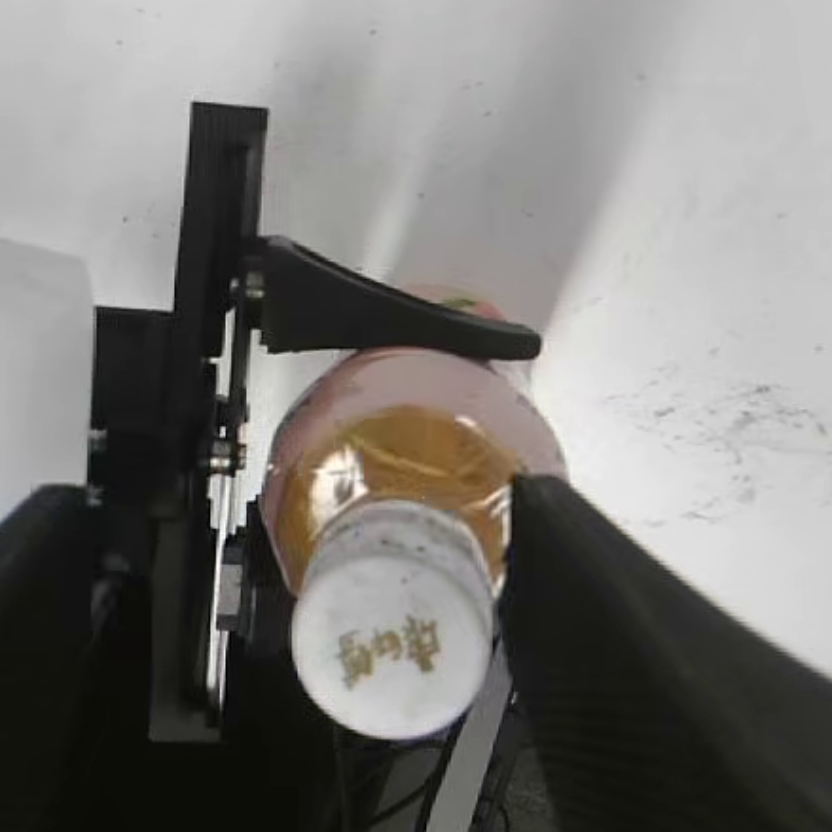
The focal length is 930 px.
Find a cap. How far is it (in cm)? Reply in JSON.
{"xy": [393, 611], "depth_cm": 13.6}
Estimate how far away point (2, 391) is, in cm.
14.8
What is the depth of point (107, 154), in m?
0.36
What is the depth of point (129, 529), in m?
0.21
